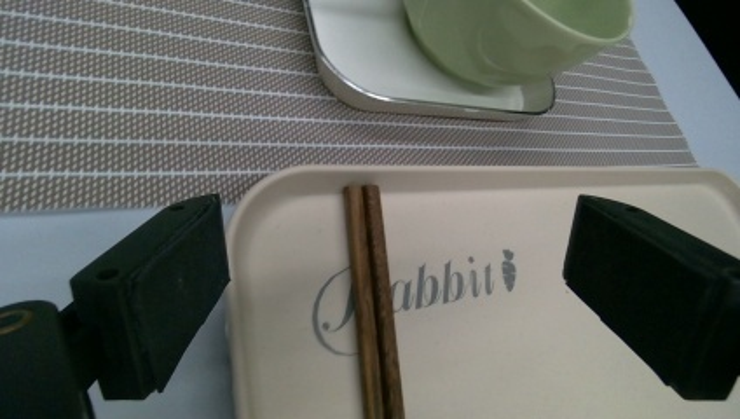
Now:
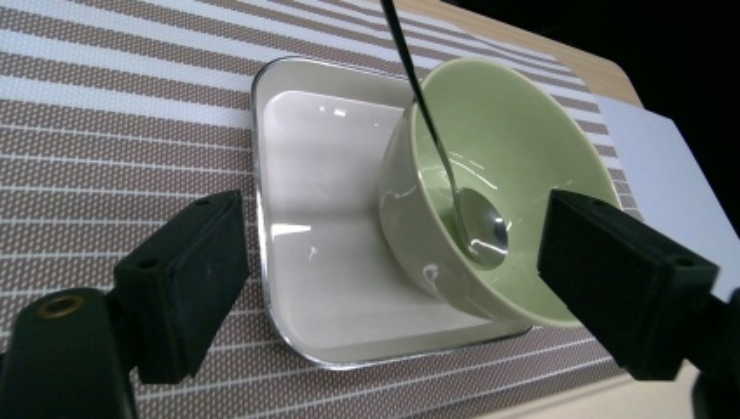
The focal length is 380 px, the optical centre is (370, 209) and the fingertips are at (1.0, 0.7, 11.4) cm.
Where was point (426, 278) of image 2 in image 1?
[462, 49]
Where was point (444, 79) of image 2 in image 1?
out of view
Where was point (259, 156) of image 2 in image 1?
out of view
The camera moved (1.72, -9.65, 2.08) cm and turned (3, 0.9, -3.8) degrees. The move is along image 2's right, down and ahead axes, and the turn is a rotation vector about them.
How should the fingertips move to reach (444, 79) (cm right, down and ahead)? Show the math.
Match in image 1: out of view, so can't triangulate
Estimated depth ≈ 16.6 cm
Right of the camera = (x − centre x) × depth / focal length = (444 − 370) × 16.6 / 380 = 3.2 cm
Down from the camera = (y − centre y) × depth / focal length = (79 − 209) × 16.6 / 380 = -5.7 cm
From the fingertips = (right, down, depth) − fingertips = (3.2, -5.7, 16.6) − (1.0, 0.7, 11.4) = (2.2, -6.4, 5.2) cm
Between the fingers? no
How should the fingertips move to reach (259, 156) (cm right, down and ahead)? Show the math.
Match in image 1: out of view, so can't triangulate
Estimated depth ≈ 16.6 cm
Right of the camera = (x − centre x) × depth / focal length = (259 − 370) × 16.6 / 380 = -4.8 cm
Down from the camera = (y − centre y) × depth / focal length = (156 − 209) × 16.6 / 380 = -2.3 cm
From the fingertips = (right, down, depth) − fingertips = (-4.8, -2.3, 16.6) − (1.0, 0.7, 11.4) = (-5.8, -3.0, 5.2) cm
Between the fingers? no
